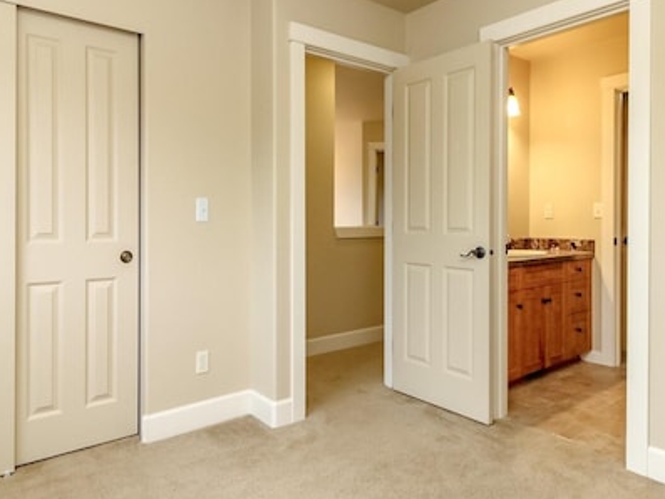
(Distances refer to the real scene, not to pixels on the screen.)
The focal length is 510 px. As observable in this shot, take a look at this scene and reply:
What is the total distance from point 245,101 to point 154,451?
1.87 meters

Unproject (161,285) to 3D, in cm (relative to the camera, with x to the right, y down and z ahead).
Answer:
(-86, 18, 262)

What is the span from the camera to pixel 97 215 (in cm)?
249

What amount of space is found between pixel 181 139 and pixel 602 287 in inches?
125

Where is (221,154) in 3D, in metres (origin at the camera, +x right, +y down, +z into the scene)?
(-0.60, -0.52, 2.79)

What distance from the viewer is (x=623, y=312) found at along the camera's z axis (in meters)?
3.85

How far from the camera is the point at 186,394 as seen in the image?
2.72m

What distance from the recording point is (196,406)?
2.74 meters

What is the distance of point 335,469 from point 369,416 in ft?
2.12

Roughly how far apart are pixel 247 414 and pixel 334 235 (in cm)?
191

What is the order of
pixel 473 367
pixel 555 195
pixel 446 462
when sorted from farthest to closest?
pixel 555 195, pixel 473 367, pixel 446 462

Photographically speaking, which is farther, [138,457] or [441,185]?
[441,185]

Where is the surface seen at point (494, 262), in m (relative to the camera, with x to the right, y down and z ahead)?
(0.87, 0.07, 2.69)

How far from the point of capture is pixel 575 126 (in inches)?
155

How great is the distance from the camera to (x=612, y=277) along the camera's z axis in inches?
148

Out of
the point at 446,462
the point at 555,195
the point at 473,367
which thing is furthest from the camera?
the point at 555,195

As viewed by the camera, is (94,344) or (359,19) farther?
(359,19)

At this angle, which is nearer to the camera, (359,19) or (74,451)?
(74,451)

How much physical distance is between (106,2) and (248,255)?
142cm

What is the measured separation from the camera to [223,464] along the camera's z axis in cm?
232

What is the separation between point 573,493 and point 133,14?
289 cm

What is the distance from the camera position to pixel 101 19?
2410mm

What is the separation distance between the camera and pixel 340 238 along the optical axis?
447 cm
